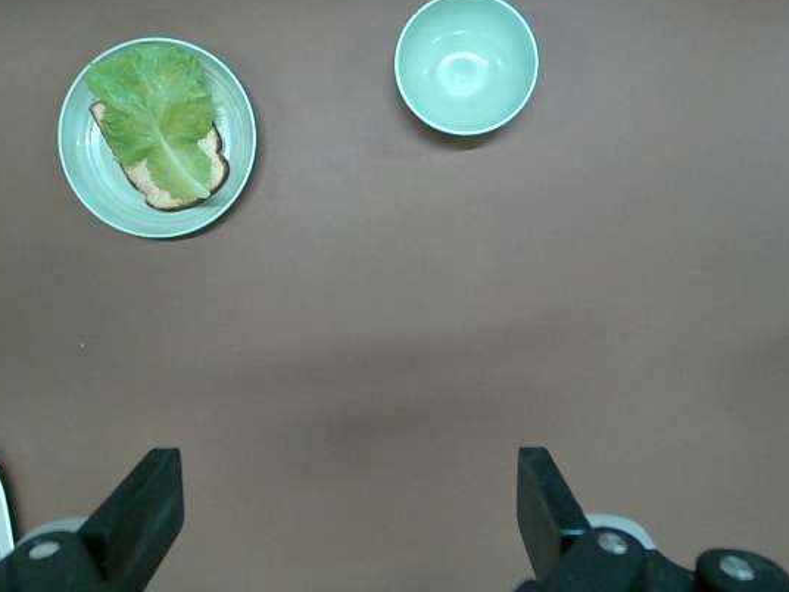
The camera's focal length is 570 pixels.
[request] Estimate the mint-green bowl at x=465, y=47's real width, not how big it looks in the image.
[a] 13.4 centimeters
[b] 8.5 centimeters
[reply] a
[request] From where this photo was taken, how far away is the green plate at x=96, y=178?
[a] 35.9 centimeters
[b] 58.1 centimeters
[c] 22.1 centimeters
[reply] b
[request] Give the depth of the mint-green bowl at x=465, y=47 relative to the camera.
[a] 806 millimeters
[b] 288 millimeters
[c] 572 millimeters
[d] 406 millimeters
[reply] c
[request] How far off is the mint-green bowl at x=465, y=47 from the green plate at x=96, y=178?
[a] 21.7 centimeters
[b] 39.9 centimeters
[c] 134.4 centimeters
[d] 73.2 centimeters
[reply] b
